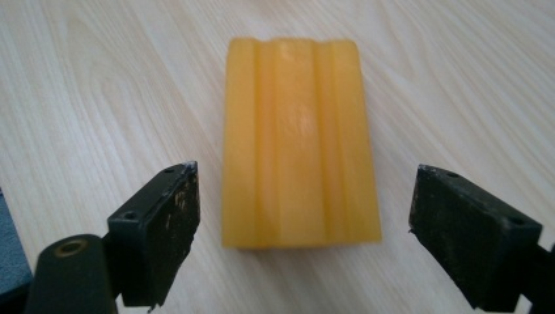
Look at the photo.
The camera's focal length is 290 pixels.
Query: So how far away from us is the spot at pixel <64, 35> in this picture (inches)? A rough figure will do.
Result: 7in.
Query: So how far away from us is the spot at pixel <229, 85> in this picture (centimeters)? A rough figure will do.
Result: 15cm.
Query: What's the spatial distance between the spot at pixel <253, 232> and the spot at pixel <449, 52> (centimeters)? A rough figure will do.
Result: 18cm.
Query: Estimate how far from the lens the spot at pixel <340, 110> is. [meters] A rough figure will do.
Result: 0.14m.
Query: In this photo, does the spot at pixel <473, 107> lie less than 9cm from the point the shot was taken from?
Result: No.
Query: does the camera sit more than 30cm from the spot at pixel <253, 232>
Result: No.
